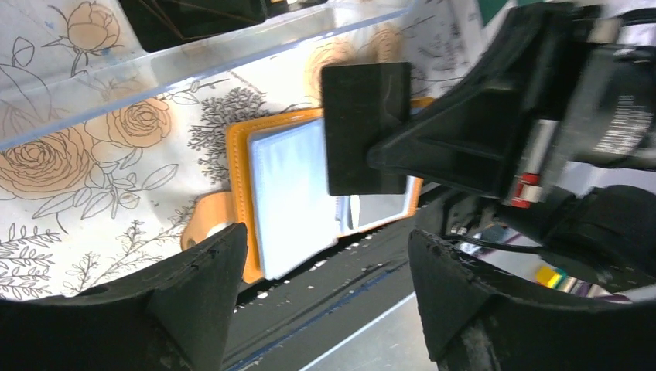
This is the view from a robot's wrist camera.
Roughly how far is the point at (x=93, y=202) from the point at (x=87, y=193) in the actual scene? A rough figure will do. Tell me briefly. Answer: Around 5 mm, point to point.
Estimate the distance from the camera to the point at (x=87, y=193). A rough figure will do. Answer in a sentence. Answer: The camera is 155 mm from the point at (x=87, y=193).
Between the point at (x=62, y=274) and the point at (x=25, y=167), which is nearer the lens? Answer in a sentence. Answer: The closer one is the point at (x=25, y=167).
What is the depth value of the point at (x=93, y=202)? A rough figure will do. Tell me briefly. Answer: Roughly 158 mm from the viewpoint.
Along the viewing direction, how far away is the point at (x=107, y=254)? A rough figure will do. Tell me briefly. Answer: 172 mm, roughly.
